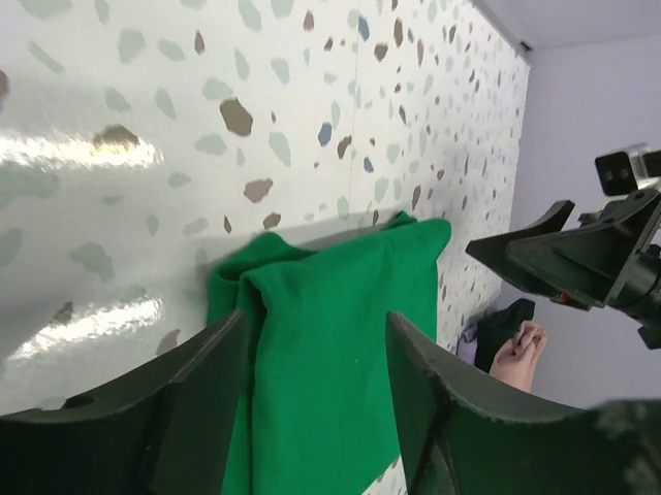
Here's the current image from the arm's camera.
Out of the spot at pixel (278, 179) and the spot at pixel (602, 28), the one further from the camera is the spot at pixel (602, 28).
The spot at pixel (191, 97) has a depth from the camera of 17.4 centimetres.
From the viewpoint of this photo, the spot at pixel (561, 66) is 65.8 centimetres away.
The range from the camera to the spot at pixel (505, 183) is 63.1 centimetres.
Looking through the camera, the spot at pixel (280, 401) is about 20.8 centimetres away.
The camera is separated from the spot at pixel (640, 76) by 60.3 centimetres.
